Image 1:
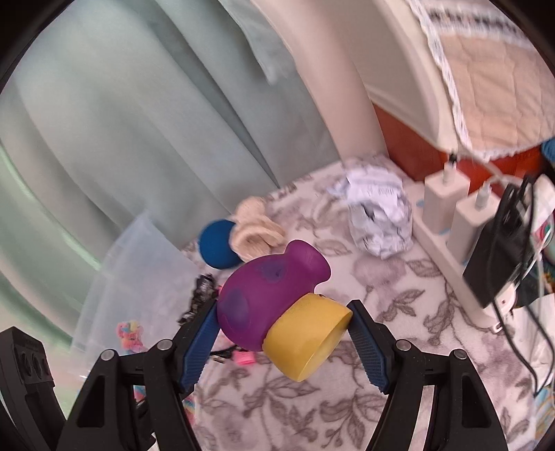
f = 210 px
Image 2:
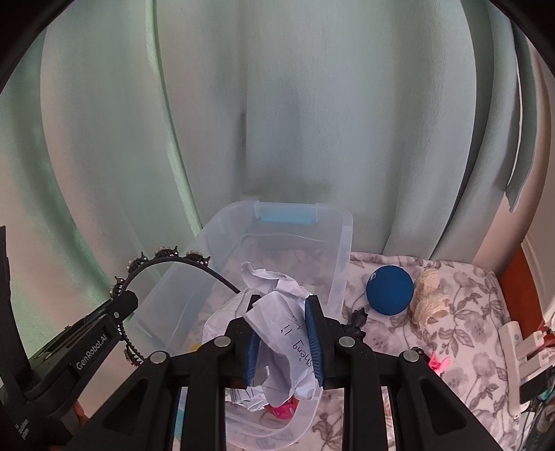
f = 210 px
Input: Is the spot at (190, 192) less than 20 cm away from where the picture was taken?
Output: No
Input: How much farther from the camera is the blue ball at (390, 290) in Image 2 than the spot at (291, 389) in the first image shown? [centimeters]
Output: 10.9 cm
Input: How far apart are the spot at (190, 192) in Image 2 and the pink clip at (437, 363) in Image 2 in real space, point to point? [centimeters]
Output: 49.8 cm
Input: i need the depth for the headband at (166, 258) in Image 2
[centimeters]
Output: 18.0 cm
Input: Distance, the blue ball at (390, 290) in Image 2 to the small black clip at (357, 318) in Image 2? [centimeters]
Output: 6.5 cm
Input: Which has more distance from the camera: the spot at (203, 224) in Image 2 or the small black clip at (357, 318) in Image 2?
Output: The spot at (203, 224) in Image 2
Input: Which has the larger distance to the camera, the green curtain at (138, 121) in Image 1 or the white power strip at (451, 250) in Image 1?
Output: The green curtain
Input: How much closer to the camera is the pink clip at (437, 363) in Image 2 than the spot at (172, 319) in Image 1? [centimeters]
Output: 12.0 cm
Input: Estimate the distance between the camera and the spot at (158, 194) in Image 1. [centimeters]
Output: 36.8 cm
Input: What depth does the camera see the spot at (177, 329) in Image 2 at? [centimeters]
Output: 23.6 cm
